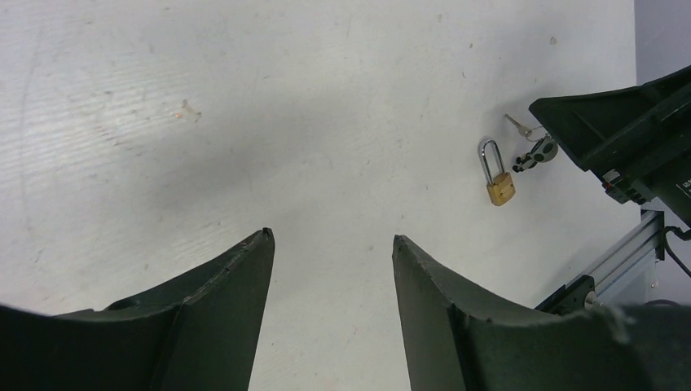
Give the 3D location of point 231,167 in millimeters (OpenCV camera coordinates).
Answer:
(-81, -23, 254)

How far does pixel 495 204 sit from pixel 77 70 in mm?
380

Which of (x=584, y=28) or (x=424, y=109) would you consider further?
(x=584, y=28)

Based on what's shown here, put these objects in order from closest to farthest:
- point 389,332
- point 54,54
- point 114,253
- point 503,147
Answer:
point 54,54 → point 114,253 → point 389,332 → point 503,147

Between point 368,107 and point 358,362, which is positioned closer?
point 368,107

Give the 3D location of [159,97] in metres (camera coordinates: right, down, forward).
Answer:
(-0.119, -0.066, 0.226)

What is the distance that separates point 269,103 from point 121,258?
0.478 ft

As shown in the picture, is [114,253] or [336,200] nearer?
[114,253]

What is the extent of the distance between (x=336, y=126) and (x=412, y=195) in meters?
0.102

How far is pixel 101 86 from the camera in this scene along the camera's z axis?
0.211 metres

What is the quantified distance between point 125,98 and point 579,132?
12.77 inches

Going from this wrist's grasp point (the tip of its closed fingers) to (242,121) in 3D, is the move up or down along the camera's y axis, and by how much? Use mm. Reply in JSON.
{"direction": "up", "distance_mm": 73}

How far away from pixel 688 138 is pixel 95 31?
0.377 meters

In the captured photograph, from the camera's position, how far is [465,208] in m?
0.372

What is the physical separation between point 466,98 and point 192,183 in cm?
26.7

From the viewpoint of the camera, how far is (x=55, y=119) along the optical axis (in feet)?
0.667

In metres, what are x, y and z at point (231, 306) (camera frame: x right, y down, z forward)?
(-0.031, 0.030, 0.099)

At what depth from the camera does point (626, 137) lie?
23.9 cm

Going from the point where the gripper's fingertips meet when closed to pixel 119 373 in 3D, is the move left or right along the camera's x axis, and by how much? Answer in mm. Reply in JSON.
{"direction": "left", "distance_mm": 31}

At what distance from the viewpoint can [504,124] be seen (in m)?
0.383

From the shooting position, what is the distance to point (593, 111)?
26.6 centimetres

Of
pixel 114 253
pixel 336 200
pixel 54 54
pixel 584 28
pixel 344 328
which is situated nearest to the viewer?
pixel 54 54

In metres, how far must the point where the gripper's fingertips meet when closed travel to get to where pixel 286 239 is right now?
0.140

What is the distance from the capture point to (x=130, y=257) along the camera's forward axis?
0.761ft

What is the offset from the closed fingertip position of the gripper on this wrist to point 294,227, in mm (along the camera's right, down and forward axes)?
(-34, 5, 135)

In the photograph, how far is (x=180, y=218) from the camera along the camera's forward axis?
0.243 meters

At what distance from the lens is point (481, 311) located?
7.0 centimetres
